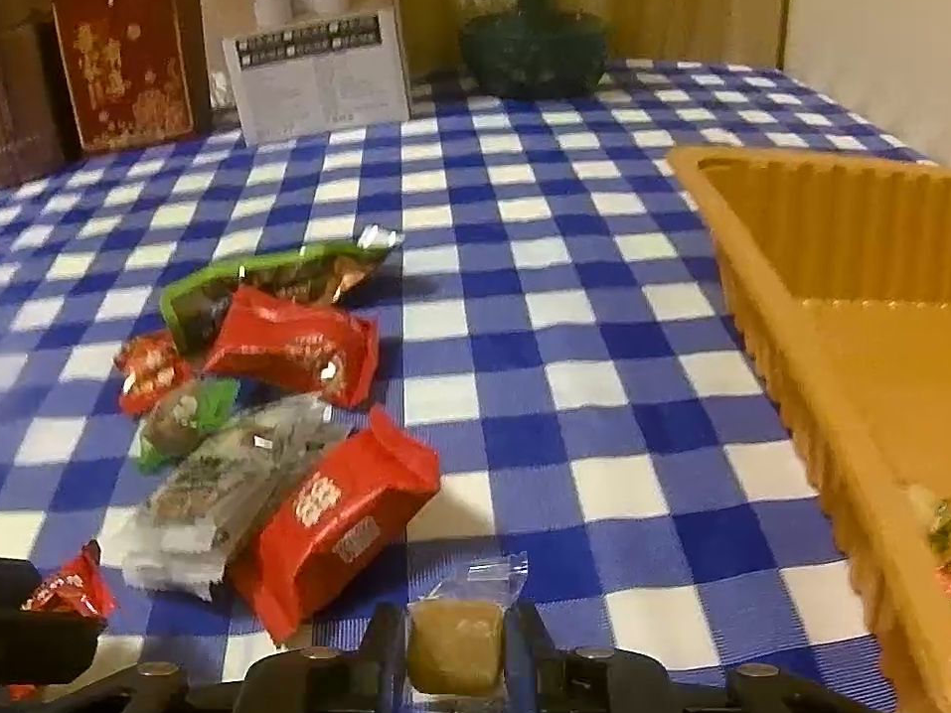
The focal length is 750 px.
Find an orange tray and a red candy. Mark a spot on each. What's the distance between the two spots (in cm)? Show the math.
Orange tray: pixel (938, 332), depth ~ 28.9 cm
Red candy: pixel (286, 345), depth ~ 27.1 cm
Difference in the image plane ~ 28.8 cm
Depth difference = 28.9 - 27.1 = 1.8 cm
Total distance = sqrt(difference in the image plane**2 + depth difference**2) = sqrt(28.8**2 + 1.8**2) = 28.9 cm
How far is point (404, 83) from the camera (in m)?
0.520
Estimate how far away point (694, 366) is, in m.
0.280
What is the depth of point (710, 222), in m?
0.236
